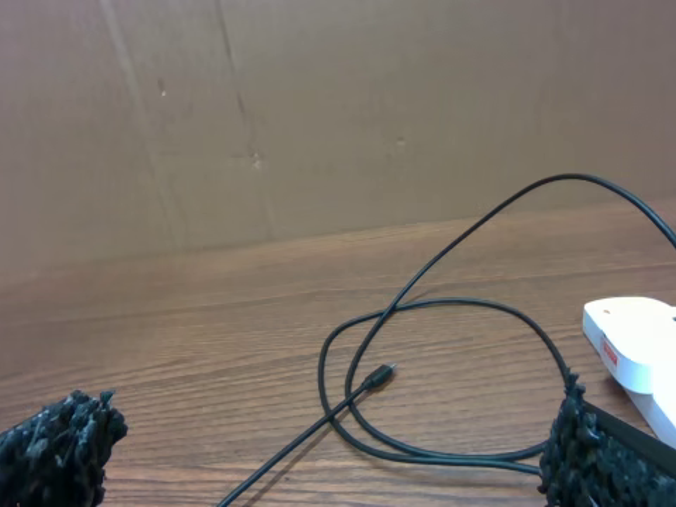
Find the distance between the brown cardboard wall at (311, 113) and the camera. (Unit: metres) 0.576
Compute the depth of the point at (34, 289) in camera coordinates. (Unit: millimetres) 645
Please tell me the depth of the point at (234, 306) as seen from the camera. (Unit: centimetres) 50.8
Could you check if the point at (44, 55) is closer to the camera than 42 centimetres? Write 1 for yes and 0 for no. 0
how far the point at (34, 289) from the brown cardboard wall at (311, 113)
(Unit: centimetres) 46.7
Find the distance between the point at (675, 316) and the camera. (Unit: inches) 11.3
